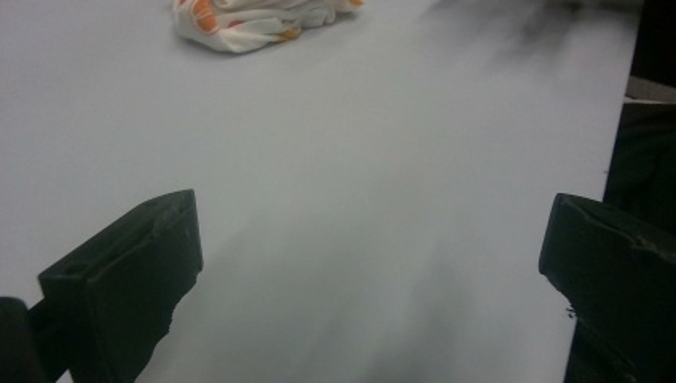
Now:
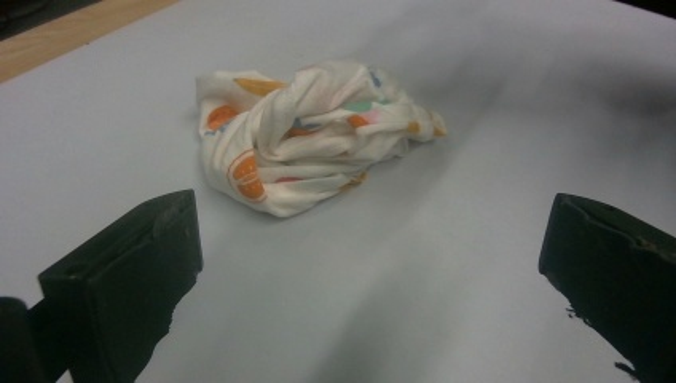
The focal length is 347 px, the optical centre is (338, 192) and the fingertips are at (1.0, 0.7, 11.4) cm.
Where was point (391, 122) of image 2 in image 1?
out of view
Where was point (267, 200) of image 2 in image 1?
[219, 33]
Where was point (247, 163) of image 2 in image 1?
[203, 1]
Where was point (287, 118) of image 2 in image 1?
out of view
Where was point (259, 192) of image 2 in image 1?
[213, 25]
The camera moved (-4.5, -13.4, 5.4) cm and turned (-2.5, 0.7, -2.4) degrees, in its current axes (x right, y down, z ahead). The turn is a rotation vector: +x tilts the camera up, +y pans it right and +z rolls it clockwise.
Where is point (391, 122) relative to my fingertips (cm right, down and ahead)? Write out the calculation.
In image 1: out of view, so can't triangulate
Estimated depth ≈ 17.9 cm
Right of the camera = (x − centre x) × depth / focal length = (391 − 338) × 17.9 / 347 = 2.7 cm
Down from the camera = (y − centre y) × depth / focal length = (122 − 192) × 17.9 / 347 = -3.6 cm
Offset = (right, down, depth) − fingertips = (2.7, -3.6, 17.9) − (1.0, 0.7, 11.4) = (1.7, -4.3, 6.5) cm
Between the fingers? no
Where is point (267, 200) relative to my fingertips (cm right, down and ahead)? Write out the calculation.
In image 1: (219, 33)
Lens distortion: small
Corrected for the turn = (219, 33) rotated by (2.5, -0.7, 2.4) degrees = (219, 8)
Disparity in y = 8 − 200 = -192 px
Pixels from centre = 8 − 192 = -184 px
Depth = (focal length × move down − pixels from centre × move ahead) / disparity = (347 × (-13.4) − (-184) × 5.4) / (-192) = (-4649.8 − (-993.6)) / (-192) = -3656.2 / (-192) = 19.0 cm
Right of the camera = (x − centre x) × depth / focal length = (267 − 338) × 19.0 / 347 = -3.9 cm
Down from the camera = (y − centre y) × depth / focal length = (200 − 192) × 19.0 / 347 = 0.4 cm
Offset = (right, down, depth) − fingertips = (-3.9, 0.4, 19.0) − (1.0, 0.7, 11.4) = (-4.9, -0.3, 7.6) cm
Between the fingers? no
